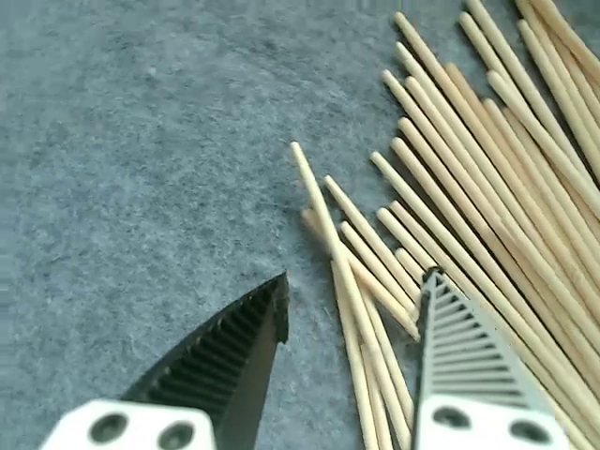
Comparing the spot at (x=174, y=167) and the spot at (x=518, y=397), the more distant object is the spot at (x=174, y=167).
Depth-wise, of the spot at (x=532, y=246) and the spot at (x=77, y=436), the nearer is the spot at (x=77, y=436).
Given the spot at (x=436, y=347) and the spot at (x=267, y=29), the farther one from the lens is the spot at (x=267, y=29).
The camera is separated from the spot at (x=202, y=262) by 193 millimeters.
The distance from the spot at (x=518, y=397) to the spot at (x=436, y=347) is 20 millimeters.
